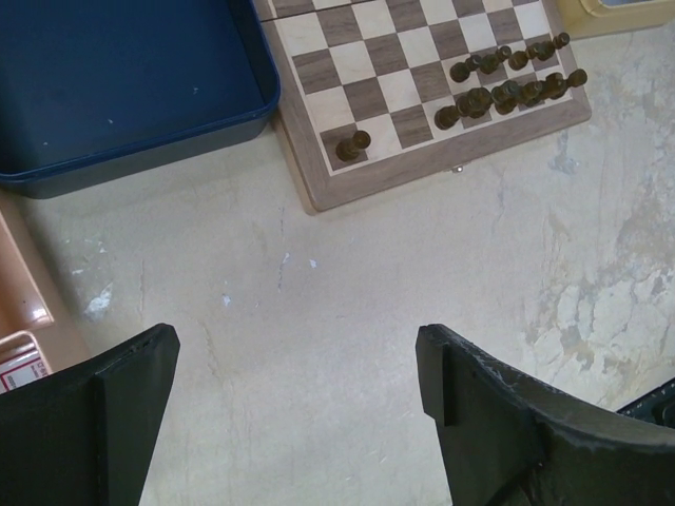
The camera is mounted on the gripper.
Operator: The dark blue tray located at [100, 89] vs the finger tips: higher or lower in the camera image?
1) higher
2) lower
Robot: 1
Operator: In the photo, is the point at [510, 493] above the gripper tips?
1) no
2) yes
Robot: 1
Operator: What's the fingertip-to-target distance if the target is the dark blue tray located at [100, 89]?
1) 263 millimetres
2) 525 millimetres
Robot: 1
